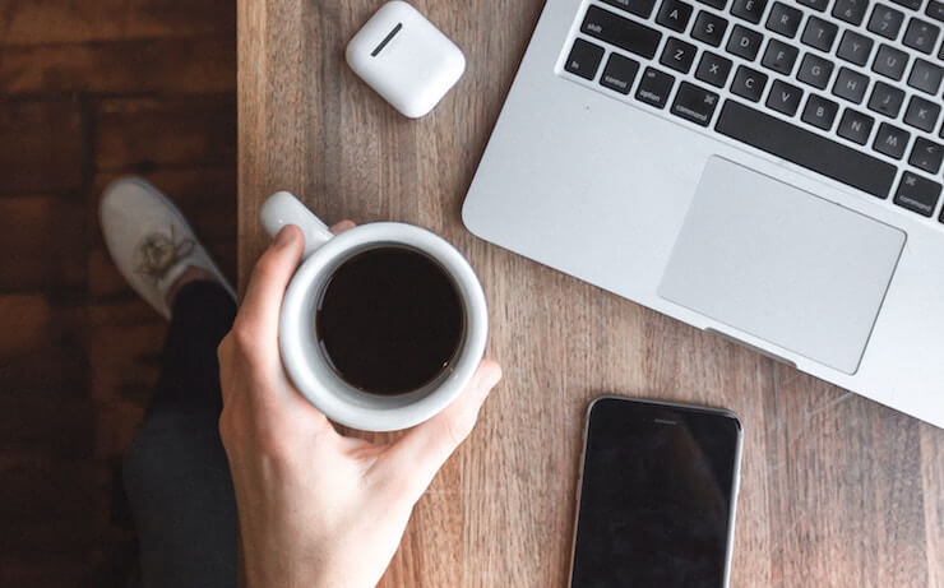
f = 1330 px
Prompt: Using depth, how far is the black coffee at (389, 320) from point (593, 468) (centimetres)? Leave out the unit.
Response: 13.7

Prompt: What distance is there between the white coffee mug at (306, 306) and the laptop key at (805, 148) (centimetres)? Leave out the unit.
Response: 25.9

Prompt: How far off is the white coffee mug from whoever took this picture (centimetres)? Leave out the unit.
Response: 60.0

